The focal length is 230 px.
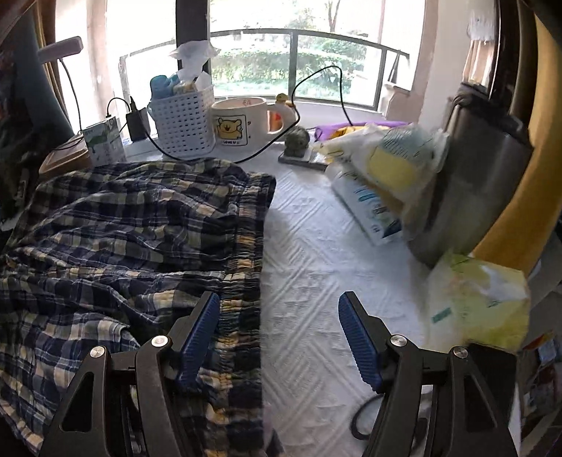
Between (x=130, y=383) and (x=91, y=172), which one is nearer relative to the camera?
(x=130, y=383)

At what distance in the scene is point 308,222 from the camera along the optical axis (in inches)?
9.14

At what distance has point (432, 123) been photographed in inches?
59.49

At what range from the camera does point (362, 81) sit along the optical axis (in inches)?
63.15

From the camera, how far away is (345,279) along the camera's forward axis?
181 mm

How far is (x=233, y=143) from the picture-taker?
0.35m

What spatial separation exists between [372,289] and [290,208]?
12.4 centimetres

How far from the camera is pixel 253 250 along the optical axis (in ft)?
0.59

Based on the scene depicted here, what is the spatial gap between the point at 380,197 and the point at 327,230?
0.07 m

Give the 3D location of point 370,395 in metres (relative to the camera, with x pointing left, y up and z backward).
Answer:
(-0.059, -0.109, -0.111)

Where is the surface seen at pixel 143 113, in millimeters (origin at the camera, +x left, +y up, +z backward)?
(280, 239, -358)

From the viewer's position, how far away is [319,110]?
5.520 feet

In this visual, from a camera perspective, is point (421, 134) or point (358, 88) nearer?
point (421, 134)

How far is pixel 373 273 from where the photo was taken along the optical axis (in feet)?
0.61

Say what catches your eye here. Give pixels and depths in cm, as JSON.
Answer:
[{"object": "elastic waistband", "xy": [244, 266], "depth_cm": 16.9}]

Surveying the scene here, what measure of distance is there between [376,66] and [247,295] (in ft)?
7.08

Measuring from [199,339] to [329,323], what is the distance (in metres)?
0.10

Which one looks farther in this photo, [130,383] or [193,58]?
[193,58]
